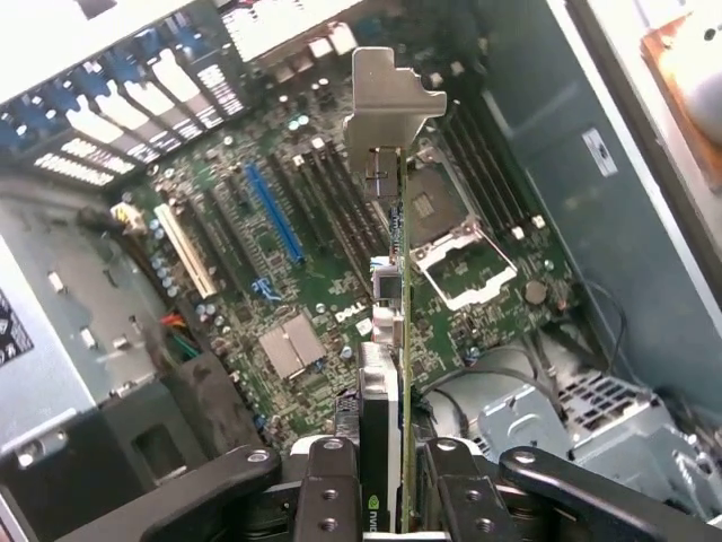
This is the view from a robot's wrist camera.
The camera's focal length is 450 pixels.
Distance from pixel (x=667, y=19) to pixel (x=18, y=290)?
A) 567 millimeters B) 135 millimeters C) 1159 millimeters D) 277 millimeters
A)
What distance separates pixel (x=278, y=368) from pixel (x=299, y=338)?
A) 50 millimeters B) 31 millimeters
B)
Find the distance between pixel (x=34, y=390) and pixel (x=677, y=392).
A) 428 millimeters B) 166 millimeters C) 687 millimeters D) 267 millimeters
A)
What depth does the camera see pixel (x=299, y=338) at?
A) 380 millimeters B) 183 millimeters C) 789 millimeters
A)
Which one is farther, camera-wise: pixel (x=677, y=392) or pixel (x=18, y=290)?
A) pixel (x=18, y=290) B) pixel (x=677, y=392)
B)
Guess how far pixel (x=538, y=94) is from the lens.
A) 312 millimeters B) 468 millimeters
A)
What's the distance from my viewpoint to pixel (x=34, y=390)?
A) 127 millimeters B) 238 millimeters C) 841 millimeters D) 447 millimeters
B)
